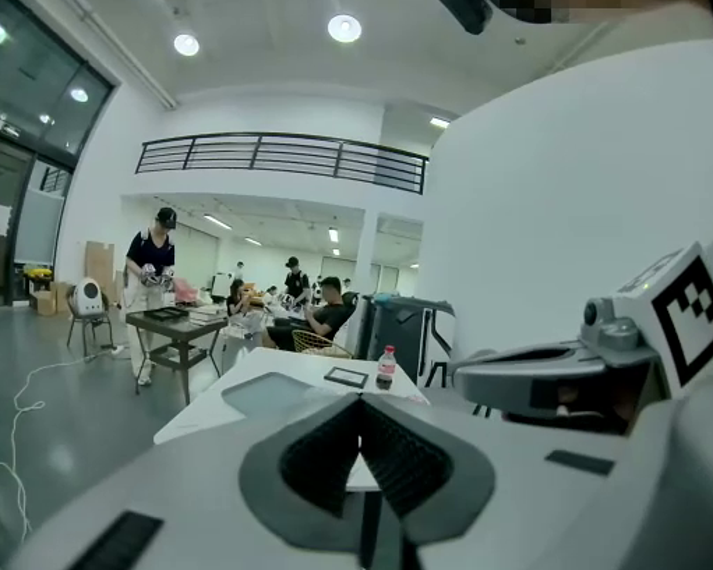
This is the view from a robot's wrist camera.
So which is further, the point at [426, 386] or the point at [204, 232]? Format: JSON -> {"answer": "point at [204, 232]"}
Can you see the table? Format: JSON -> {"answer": true}
From this vantage point, how far off is the point at [332, 186] (metres)? Format: JSON -> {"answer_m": 3.20}
